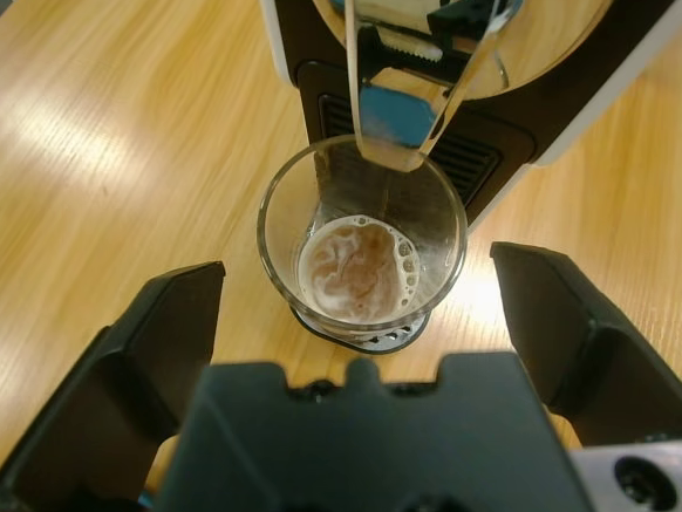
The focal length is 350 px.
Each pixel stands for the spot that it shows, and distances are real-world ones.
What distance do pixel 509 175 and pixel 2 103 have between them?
1.164 ft

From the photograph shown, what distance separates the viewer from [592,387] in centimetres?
7.5

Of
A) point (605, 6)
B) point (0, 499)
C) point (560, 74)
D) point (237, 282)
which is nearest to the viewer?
point (0, 499)

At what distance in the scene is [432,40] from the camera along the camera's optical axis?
0.228 ft

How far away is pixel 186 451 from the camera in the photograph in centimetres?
4.5

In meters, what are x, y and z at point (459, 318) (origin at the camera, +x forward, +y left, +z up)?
(0.217, -0.076, -0.040)

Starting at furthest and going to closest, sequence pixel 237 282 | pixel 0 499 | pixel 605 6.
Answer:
pixel 237 282
pixel 605 6
pixel 0 499

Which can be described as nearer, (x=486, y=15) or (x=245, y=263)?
(x=486, y=15)

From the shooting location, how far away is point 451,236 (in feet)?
0.410

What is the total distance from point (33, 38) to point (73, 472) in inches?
14.67

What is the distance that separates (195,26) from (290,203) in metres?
0.246

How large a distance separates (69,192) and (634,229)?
0.390 metres

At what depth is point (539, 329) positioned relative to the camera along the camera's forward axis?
8.9cm

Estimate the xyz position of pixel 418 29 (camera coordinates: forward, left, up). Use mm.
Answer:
(69, -15, 43)

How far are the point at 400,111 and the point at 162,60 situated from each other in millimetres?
277

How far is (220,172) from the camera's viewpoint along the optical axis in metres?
0.250

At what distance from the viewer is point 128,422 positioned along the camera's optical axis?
0.074 m

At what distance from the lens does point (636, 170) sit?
9.96 inches

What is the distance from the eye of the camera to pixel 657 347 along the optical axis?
21.0 centimetres

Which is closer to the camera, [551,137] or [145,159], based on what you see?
[551,137]

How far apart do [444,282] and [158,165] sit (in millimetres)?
222

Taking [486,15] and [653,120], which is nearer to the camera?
[486,15]

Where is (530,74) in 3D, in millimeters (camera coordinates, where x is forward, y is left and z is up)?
(83, -44, 42)
